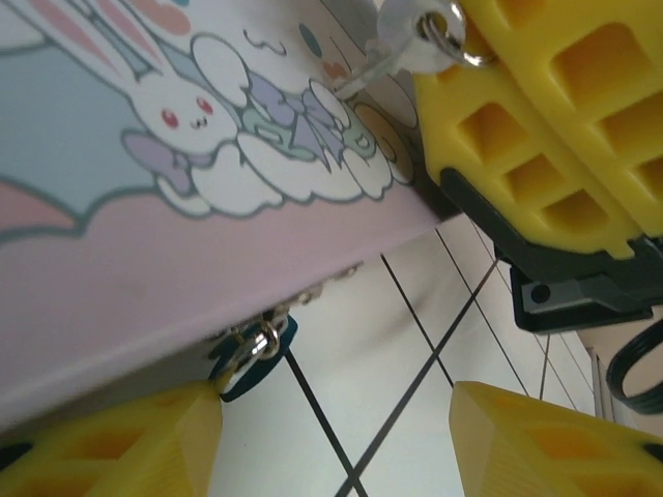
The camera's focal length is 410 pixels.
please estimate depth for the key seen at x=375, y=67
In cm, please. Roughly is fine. 7 centimetres.
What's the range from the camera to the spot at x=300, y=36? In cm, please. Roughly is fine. 8 centimetres.
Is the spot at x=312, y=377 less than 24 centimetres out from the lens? Yes.
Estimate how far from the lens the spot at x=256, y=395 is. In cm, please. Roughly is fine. 13 centimetres.
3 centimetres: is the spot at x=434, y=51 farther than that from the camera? Yes.
